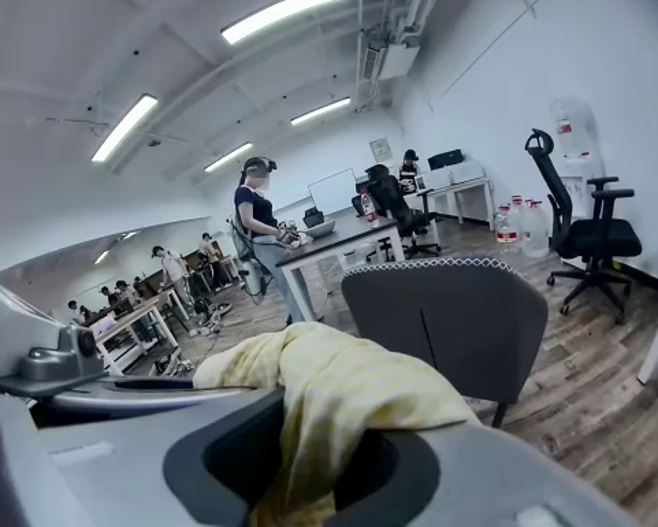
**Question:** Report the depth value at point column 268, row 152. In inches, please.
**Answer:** 189.8 inches

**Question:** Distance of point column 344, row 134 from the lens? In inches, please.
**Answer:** 185.0 inches

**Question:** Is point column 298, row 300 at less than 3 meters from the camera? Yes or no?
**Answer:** yes

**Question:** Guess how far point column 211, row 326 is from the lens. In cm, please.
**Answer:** 257.3 centimeters

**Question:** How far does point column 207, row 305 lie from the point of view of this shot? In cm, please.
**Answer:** 314.0 centimeters

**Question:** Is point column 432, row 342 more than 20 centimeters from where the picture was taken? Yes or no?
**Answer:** yes

